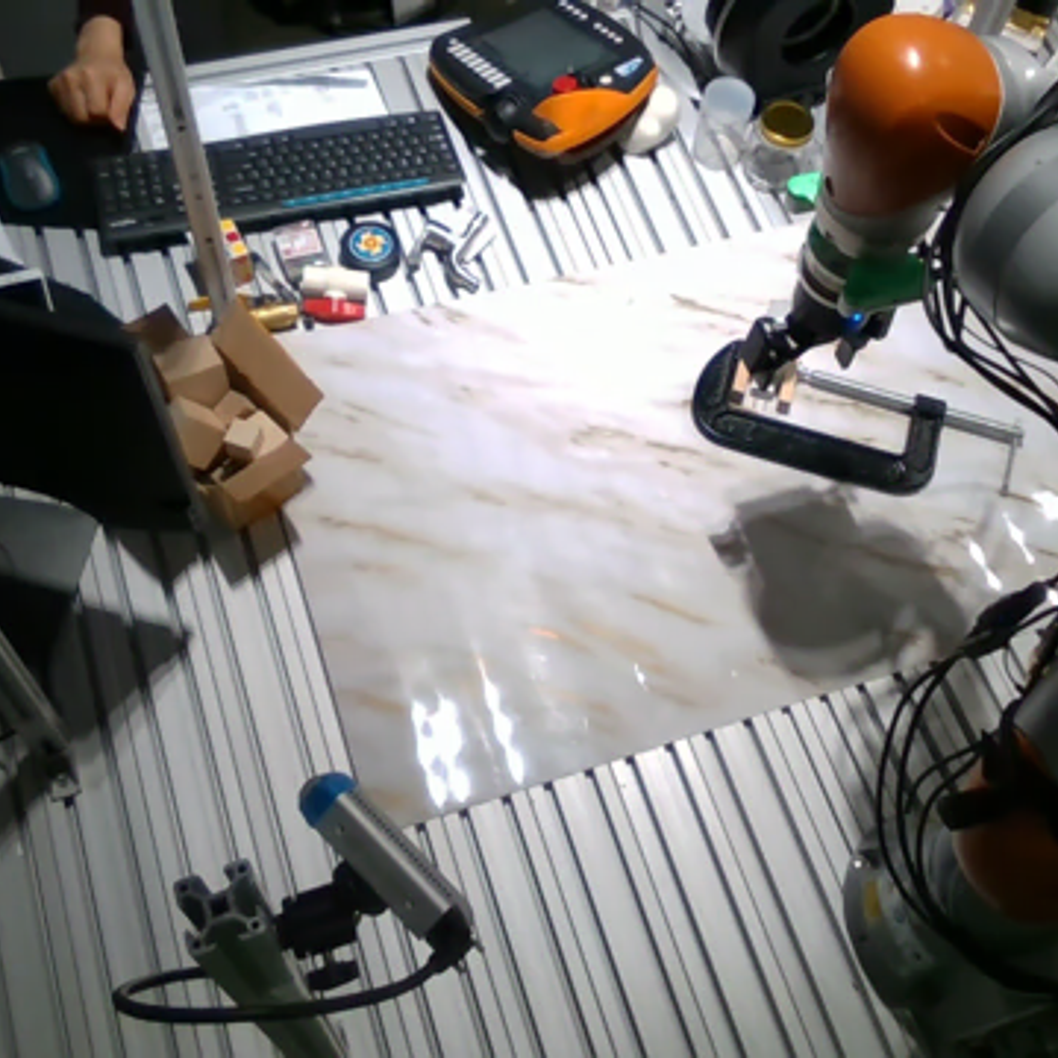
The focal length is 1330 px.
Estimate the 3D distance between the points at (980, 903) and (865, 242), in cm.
52.2
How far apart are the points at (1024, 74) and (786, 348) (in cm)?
34.7
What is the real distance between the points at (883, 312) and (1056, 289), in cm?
43.9
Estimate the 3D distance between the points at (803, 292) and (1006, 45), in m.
0.277
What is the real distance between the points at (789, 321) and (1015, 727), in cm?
45.8
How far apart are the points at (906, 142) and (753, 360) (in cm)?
32.8
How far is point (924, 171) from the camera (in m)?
0.985
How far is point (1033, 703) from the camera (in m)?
0.938
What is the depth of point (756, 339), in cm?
124.9
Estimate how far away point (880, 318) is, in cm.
127.0
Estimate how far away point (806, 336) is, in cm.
125.1
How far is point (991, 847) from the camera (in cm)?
95.3
